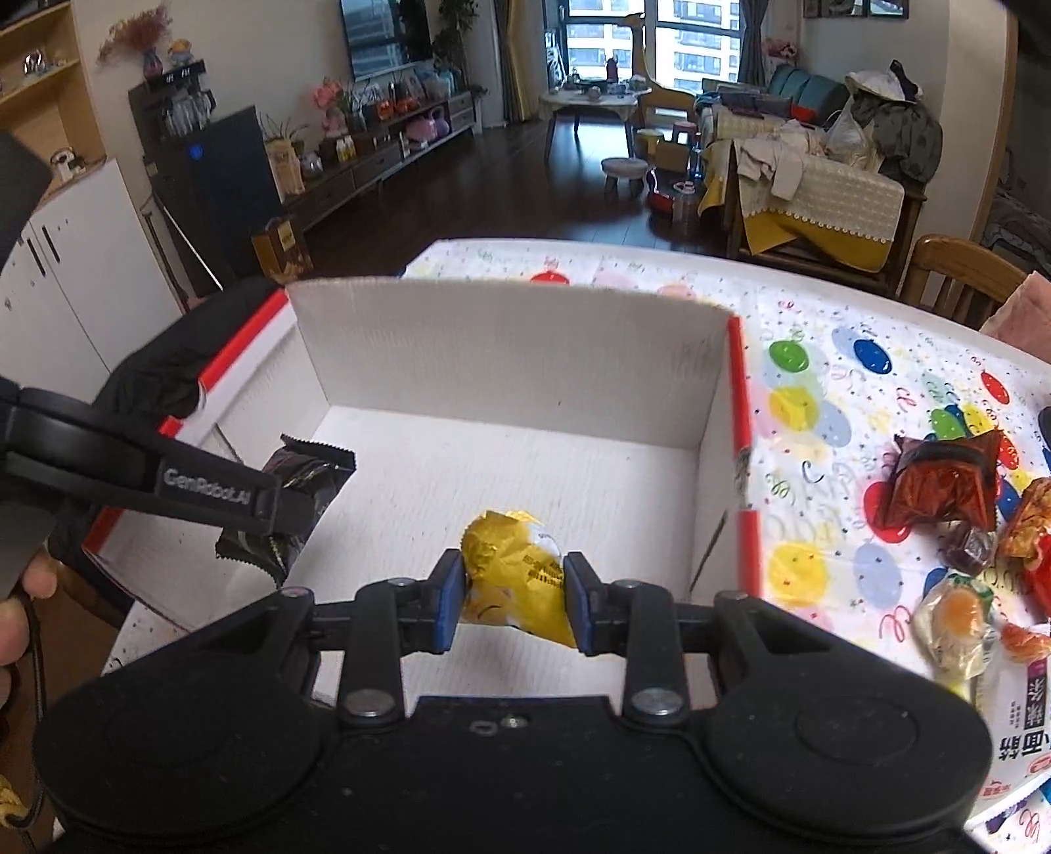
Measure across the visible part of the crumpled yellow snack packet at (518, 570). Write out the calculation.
True span ≈ 3.4 cm
Edge pixels: (518, 511), (518, 629)
Span in pixels = 629 − 511 = 118 px
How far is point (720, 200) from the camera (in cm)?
163.5
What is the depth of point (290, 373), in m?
0.300
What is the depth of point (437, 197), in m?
2.588
